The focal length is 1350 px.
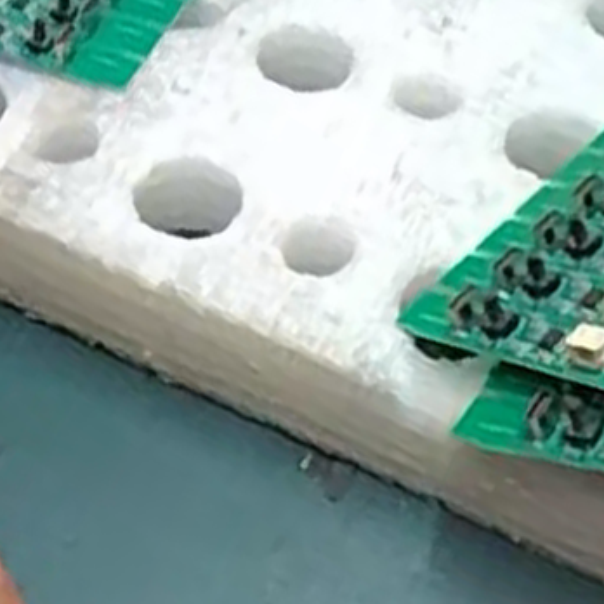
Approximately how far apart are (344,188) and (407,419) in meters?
0.064

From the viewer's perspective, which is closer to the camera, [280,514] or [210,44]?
[280,514]

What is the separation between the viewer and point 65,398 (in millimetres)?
329

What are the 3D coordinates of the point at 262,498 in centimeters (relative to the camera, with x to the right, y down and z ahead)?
(-0.9, 4.5, 30.9)

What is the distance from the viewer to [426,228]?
320 mm

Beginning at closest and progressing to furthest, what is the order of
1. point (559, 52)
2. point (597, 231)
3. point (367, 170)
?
point (597, 231) < point (367, 170) < point (559, 52)

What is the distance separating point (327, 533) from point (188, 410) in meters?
0.048

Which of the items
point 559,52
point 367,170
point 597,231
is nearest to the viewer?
point 597,231

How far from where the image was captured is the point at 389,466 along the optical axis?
0.306m

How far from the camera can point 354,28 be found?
0.368 meters

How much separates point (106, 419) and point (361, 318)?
0.070 meters

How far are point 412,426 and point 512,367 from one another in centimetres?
2.6

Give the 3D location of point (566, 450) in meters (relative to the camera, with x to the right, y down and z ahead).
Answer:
(0.050, 0.028, 0.264)

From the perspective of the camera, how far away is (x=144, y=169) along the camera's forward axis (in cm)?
32.8

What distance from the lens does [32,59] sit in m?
0.350

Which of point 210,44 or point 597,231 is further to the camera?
point 210,44

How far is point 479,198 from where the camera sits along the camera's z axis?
0.324 meters

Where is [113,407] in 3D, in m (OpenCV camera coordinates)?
(-0.046, 0.026, 0.328)

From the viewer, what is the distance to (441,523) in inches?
12.04

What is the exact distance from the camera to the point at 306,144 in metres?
0.334

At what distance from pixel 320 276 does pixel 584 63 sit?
0.104m

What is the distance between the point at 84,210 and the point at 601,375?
0.412ft
